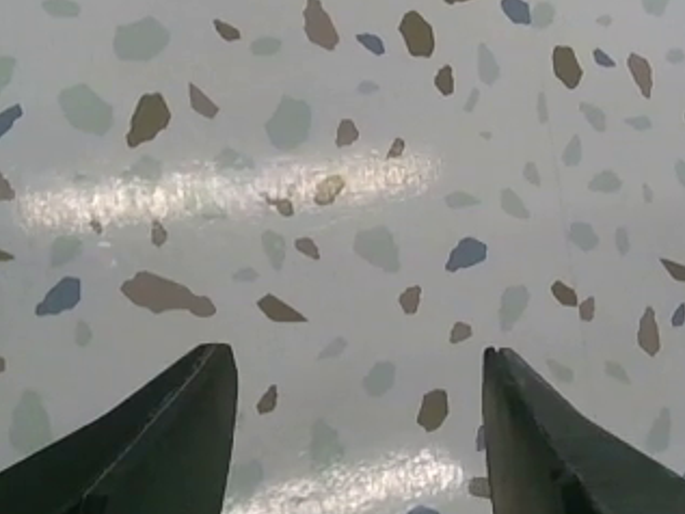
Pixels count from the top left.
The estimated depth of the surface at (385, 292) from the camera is 31.3 centimeters.
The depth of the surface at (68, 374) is 27.2 centimeters.
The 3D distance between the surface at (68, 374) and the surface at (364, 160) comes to 12.6 centimeters.
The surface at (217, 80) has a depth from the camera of 29.7 centimeters.
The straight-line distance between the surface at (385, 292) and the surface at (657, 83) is 16.6 centimeters.
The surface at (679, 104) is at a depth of 37.2 centimeters.
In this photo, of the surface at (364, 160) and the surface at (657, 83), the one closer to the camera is the surface at (364, 160).
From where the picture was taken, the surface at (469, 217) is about 32.8 centimeters away.
